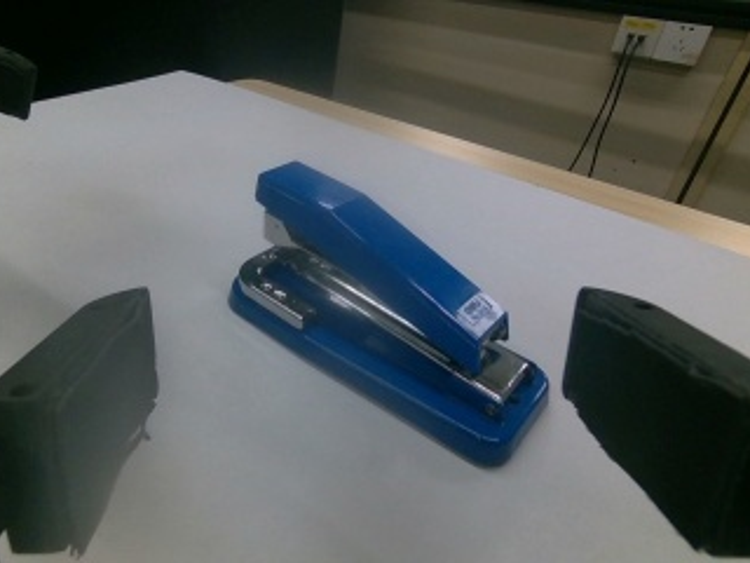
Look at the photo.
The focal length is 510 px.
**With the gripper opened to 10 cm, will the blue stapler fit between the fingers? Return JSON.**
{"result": true}

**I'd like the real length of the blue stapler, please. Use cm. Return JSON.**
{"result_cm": 12.9}

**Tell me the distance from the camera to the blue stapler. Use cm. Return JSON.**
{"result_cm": 20.1}

